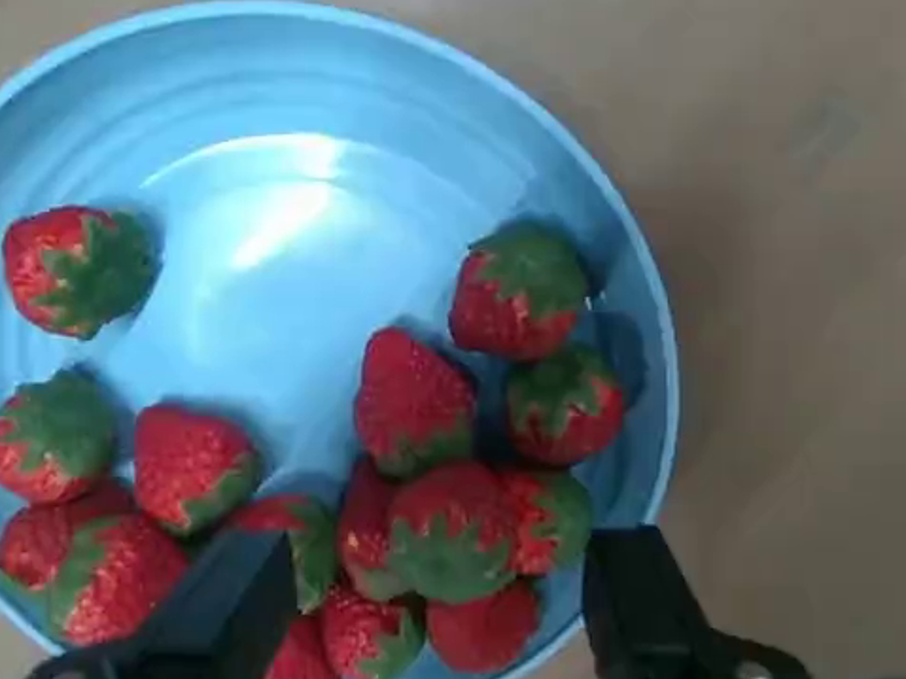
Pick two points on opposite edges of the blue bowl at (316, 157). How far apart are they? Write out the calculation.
True span ≈ 12.9 cm
Opposite edges: (199, 4), (305, 486)
Span in the image = sqrt((305 - 199)^2 + (486 - 4)^2) = 494 px
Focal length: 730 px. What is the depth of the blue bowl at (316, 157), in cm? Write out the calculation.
Depth = focal length * true span / span in the image = 730 * 12.9 / 494 = 19.1 cm
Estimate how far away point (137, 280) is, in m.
0.186
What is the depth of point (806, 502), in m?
0.224
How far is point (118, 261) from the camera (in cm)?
17.8
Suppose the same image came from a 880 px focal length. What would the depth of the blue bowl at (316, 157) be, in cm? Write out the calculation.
Depth = focal length * true span / span in the image = 880 * 12.9 / 494 = 23.0 cm
